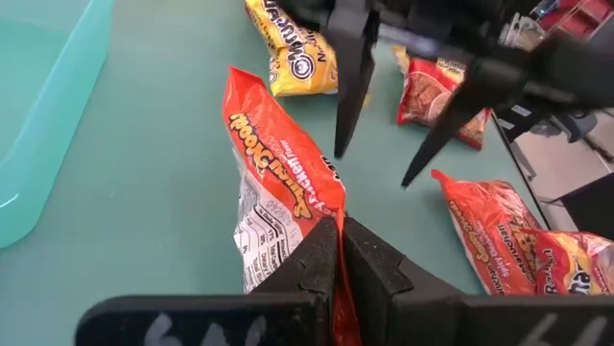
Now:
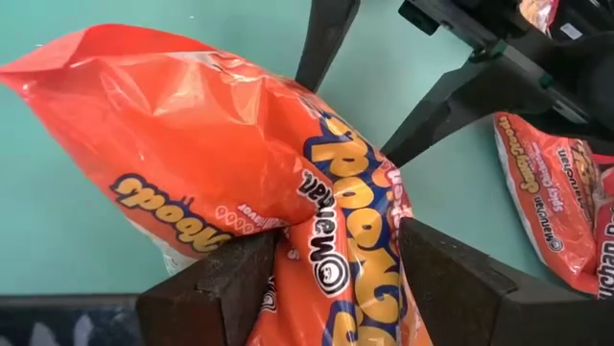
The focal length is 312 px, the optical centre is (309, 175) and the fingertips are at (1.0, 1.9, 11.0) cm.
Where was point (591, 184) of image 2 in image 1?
[533, 250]
